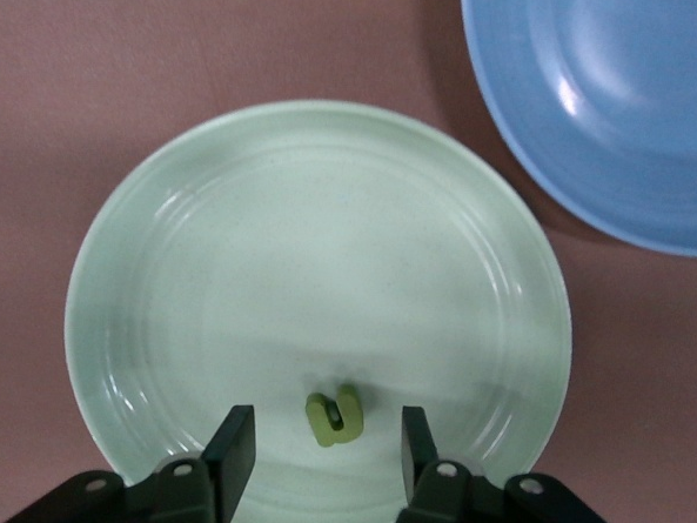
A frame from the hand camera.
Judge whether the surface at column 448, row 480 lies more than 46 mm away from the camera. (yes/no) yes
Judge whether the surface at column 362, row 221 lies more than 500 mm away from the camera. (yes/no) no
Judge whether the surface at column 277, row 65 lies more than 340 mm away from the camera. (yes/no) no
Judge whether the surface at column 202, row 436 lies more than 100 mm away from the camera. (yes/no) yes
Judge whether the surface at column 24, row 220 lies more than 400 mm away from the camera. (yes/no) no
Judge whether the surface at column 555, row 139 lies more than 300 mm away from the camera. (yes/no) no
